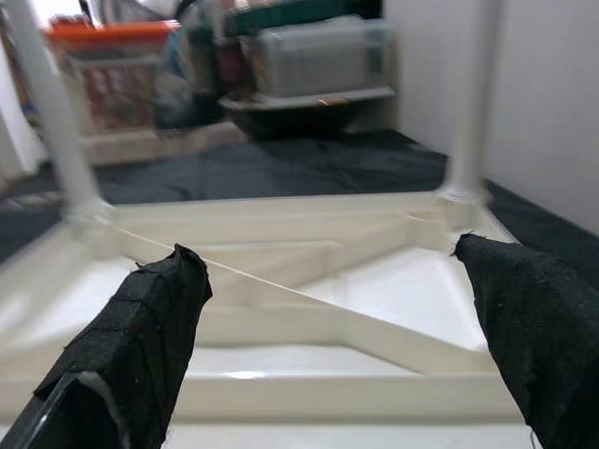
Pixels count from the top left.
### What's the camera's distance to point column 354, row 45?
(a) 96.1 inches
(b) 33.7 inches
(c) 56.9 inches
(b)

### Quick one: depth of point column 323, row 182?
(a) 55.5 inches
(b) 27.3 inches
(b)

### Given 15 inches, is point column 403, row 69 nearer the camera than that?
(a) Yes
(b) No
(b)

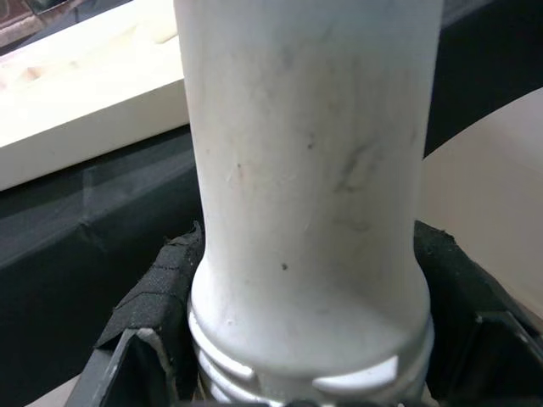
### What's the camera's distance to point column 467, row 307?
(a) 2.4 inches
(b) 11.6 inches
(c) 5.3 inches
(a)

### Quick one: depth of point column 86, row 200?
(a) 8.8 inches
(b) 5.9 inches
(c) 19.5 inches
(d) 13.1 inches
(a)

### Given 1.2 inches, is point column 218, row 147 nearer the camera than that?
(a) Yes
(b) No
(b)

